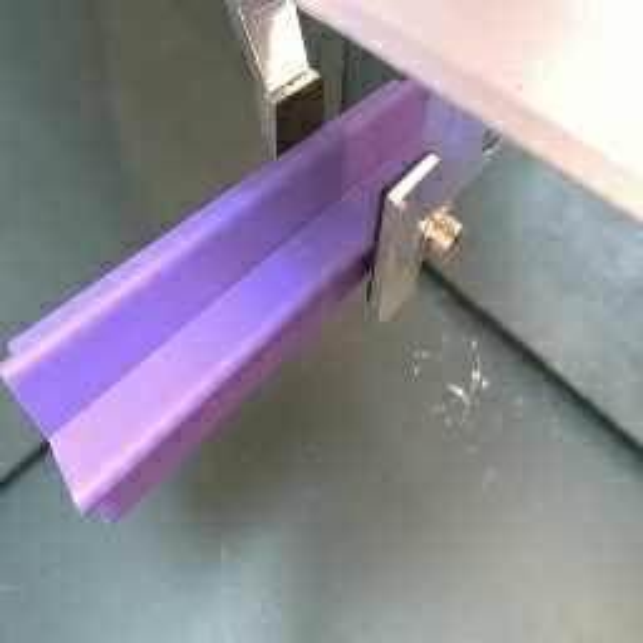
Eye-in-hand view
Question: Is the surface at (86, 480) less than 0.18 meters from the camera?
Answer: yes

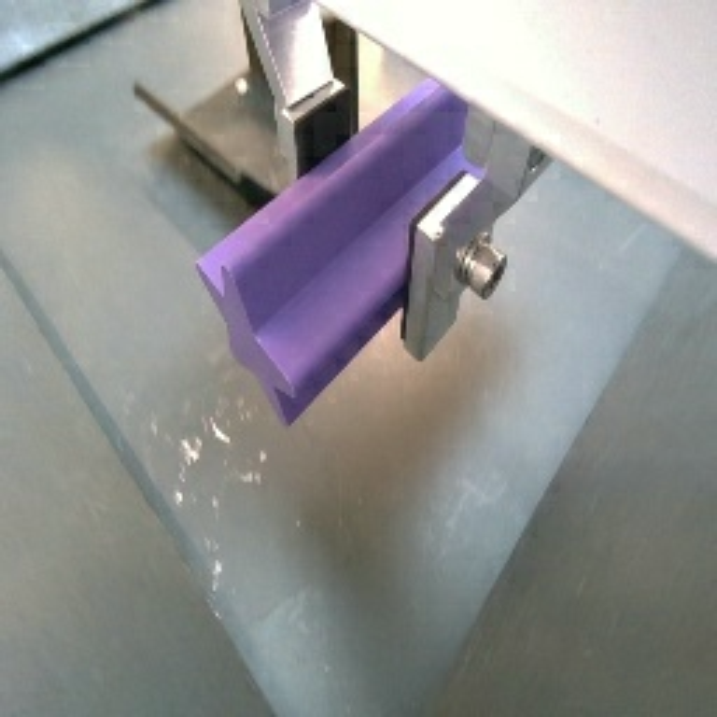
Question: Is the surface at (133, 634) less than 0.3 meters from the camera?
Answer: yes

